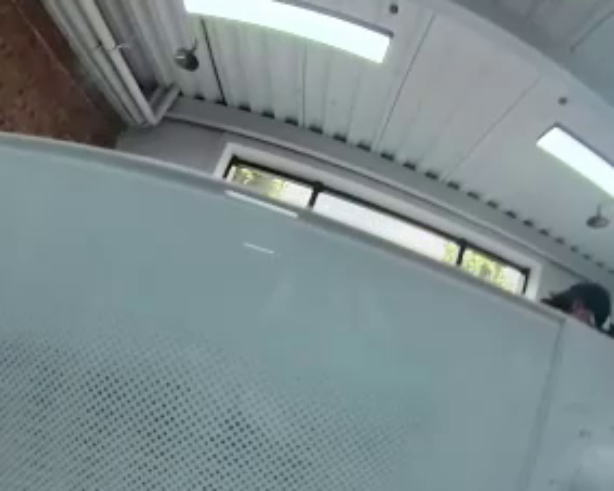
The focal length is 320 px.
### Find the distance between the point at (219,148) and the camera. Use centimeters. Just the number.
324

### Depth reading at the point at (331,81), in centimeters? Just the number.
255

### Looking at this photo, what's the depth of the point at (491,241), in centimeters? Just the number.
306

